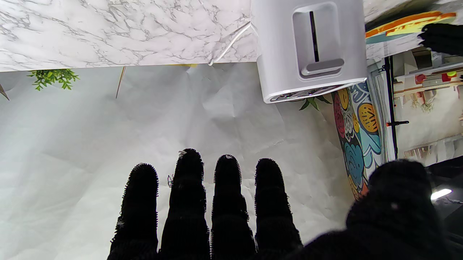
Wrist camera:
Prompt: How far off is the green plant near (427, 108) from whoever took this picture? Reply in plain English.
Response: 245.0 cm.

